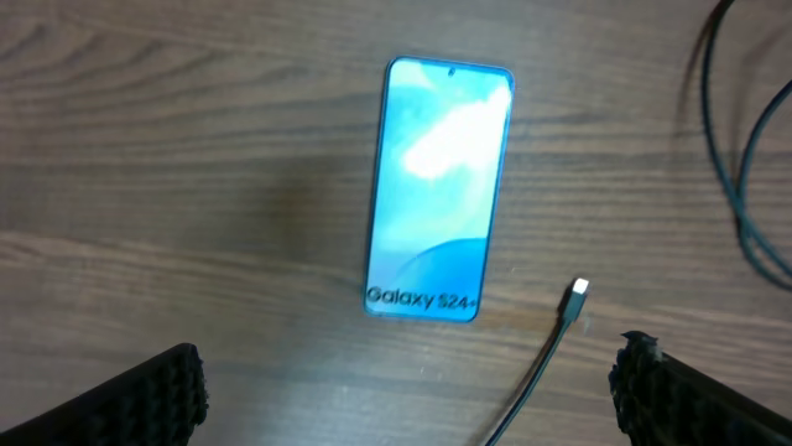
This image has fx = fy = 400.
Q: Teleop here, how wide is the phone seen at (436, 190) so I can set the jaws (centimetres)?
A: 7.6 centimetres
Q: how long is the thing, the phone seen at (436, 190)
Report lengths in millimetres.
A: 158 millimetres
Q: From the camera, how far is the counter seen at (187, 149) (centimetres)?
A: 24.1 centimetres
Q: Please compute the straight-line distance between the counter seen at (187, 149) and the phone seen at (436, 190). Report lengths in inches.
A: 6.0 inches
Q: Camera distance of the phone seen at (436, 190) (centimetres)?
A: 24.6 centimetres
